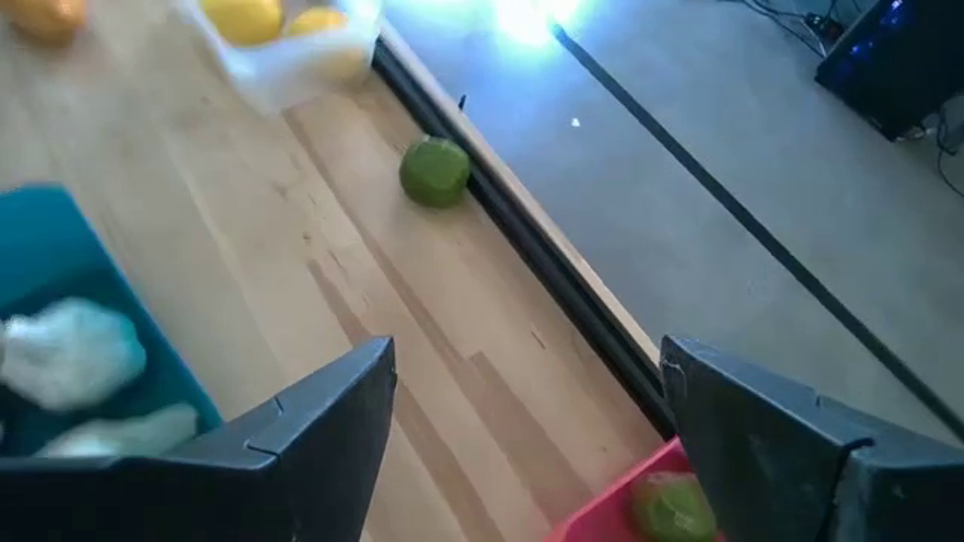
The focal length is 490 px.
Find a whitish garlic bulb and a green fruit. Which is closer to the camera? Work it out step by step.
Whitish garlic bulb: at (71, 351), depth ≈ 23.8 cm
Green fruit: at (433, 172), depth ≈ 35.6 cm
Compare the depths: 23.8 < 35.6
Closer: whitish garlic bulb
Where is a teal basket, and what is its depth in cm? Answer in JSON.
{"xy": [57, 265], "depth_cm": 28.7}
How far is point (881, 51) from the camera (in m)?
2.081
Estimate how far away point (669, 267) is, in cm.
152.7
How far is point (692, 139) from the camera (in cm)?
186.6
